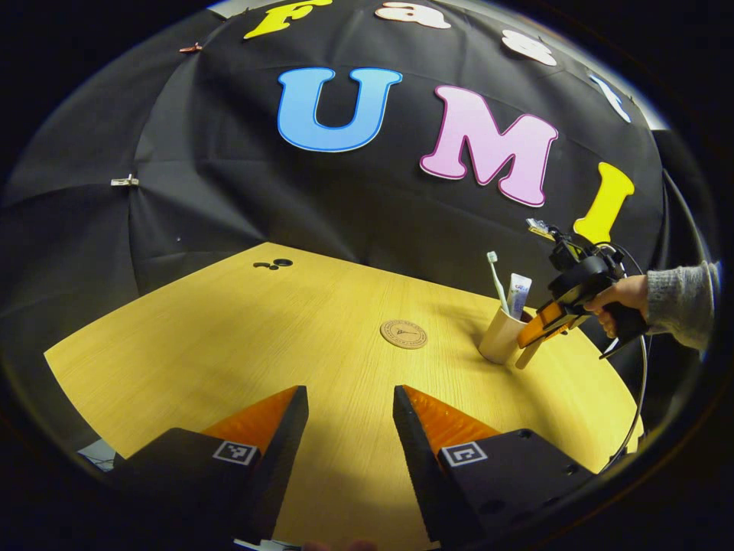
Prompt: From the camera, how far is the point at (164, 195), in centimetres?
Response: Measured from the camera, the point at (164, 195) is 50.7 centimetres away.

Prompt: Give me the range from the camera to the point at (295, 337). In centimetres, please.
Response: In camera coordinates, the point at (295, 337) has a depth of 35.8 centimetres.

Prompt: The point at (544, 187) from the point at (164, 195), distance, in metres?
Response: Measured point to point, the point at (544, 187) and the point at (164, 195) are 1.085 metres apart.

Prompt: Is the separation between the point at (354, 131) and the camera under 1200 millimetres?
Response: Yep

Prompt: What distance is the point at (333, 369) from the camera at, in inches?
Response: The point at (333, 369) lies at roughly 12.2 inches from the camera.

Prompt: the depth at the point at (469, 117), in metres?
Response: Along the camera's viewing axis, the point at (469, 117) is 0.454 metres out.

